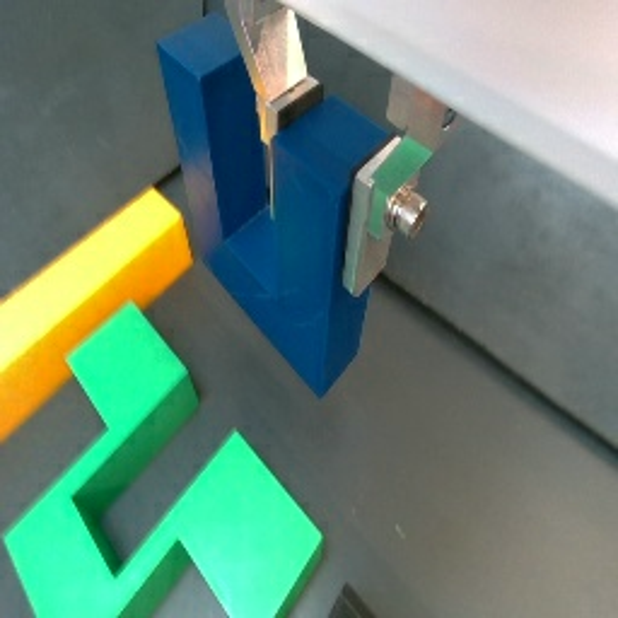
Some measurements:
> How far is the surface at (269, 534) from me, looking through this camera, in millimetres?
172 mm.
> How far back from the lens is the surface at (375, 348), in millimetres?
255 mm.
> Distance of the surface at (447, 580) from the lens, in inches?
7.4 in.
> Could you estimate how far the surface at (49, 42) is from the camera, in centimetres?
28.8 cm.
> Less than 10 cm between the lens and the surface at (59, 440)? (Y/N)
N.
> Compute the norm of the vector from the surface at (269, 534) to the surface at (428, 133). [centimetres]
14.2 cm.
